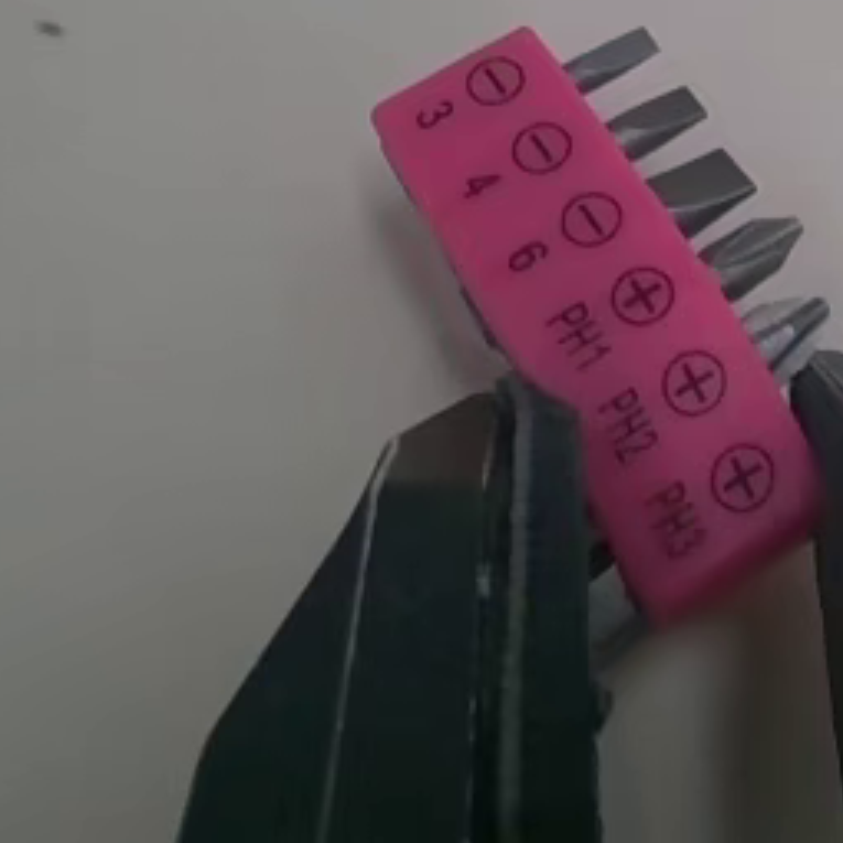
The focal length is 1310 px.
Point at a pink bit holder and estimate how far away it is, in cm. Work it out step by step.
Pixel: (609, 322)
Opposite edges: (463, 58), (752, 571)
Apparent span = √((752 − 463)² + (571 − 58)²) = 589 px
Real span ≈ 4.6 cm
Depth = focal length × real span ÷ apparent span = 1310 × 4.6 ÷ 589 = 10.2 cm
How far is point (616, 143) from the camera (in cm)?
10.2
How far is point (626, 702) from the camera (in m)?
0.096
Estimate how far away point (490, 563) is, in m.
0.072
